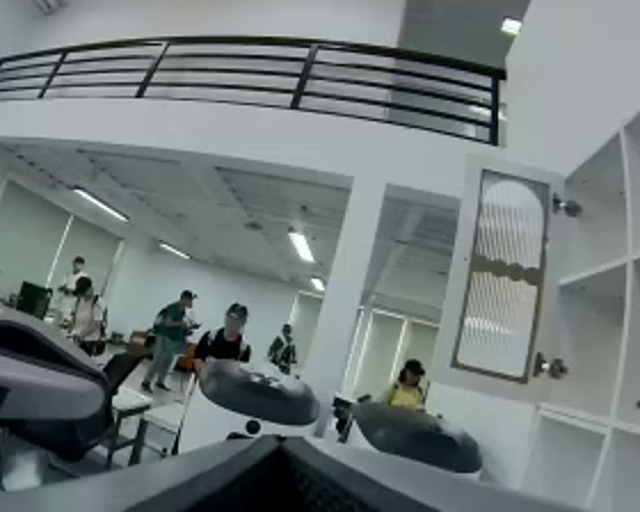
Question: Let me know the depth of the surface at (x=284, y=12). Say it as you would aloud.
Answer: Two hundred eighty-six centimetres.

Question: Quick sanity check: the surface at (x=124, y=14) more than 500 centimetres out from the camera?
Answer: No.

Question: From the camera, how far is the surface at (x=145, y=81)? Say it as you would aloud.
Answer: Two hundred sixty-nine centimetres.

